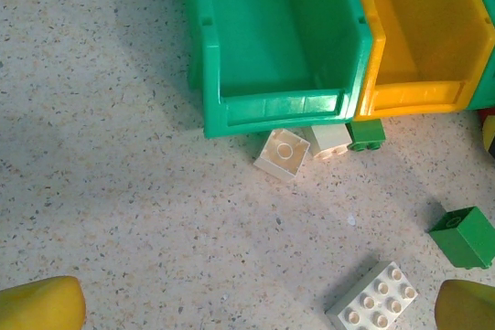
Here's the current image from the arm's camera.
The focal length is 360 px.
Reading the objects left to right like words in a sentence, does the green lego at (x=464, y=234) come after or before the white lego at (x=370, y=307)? after
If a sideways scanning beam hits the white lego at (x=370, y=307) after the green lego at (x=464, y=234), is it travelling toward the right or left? left
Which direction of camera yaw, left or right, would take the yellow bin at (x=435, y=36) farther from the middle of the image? left
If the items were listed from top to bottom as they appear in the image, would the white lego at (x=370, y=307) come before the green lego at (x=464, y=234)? no
